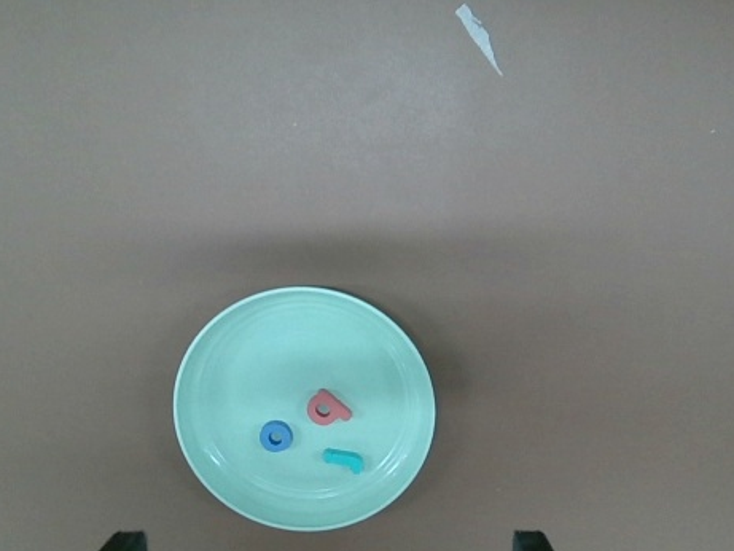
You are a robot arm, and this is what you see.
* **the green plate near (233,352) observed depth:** 47.7 cm
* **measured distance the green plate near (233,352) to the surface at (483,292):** 19.9 cm
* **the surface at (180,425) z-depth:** 46.7 cm
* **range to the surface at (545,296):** 47.3 cm
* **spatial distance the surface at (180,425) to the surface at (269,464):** 7.9 cm
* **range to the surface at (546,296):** 47.3 cm
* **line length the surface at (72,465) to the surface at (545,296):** 40.8 cm
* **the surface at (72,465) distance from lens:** 50.3 cm
